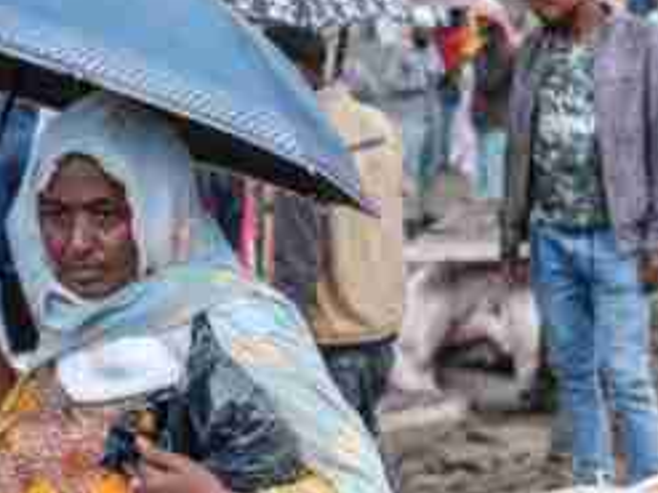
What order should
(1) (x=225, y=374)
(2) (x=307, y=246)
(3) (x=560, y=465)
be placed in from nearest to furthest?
(1) (x=225, y=374), (2) (x=307, y=246), (3) (x=560, y=465)

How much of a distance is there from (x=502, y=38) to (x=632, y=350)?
23.4 feet

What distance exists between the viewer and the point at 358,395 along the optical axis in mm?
4902

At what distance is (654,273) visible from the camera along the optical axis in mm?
5588

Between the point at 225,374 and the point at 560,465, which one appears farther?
the point at 560,465

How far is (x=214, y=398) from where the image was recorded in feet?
7.73

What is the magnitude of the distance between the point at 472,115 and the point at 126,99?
10.9 meters

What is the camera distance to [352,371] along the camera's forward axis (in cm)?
483

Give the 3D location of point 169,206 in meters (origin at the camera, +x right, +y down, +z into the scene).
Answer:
(-0.21, -0.05, 2.49)

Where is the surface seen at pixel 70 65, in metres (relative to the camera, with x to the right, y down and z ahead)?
(-0.31, -0.22, 2.23)

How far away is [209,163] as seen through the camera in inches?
107

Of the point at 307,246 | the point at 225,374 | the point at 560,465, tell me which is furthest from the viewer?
the point at 560,465

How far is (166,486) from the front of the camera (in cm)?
228

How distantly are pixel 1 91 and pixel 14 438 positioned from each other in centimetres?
61

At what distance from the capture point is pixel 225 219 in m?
4.31

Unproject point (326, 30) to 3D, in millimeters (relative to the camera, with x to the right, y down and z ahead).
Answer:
(-6, -497, 4281)

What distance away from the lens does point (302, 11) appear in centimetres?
400

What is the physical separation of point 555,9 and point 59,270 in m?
3.38

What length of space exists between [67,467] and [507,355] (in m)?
5.37

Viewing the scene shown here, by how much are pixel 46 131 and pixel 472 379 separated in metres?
5.44

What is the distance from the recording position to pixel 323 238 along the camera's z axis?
185 inches
